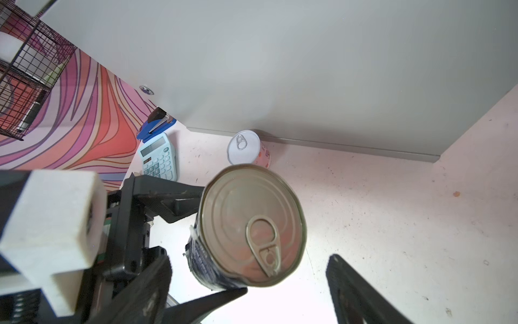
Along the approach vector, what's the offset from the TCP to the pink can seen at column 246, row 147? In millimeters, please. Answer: I'd say 265 millimeters.
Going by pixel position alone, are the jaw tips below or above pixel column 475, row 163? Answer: The jaw tips appear below pixel column 475, row 163 in the photo.
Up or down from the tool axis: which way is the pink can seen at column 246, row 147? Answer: It's down in the gripper's frame.
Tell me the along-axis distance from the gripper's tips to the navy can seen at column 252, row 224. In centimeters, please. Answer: Looks like 2.2 centimeters.
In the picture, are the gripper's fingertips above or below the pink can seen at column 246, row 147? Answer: In the picture, the gripper's fingertips are below the pink can seen at column 246, row 147.
